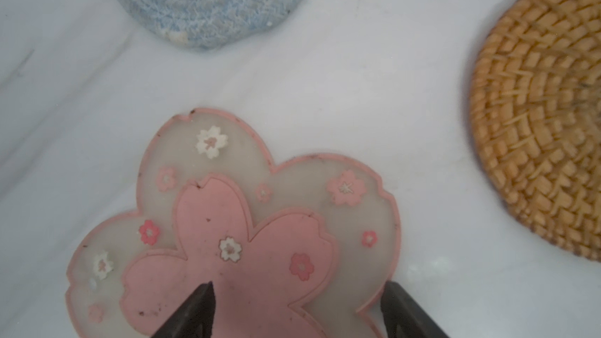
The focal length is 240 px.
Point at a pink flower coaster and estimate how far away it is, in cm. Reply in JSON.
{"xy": [289, 232], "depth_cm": 10.0}
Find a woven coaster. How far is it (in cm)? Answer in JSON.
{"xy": [204, 2], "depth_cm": 11.2}
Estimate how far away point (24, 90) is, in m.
0.122
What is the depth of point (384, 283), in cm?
9.4
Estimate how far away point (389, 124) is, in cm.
10.0
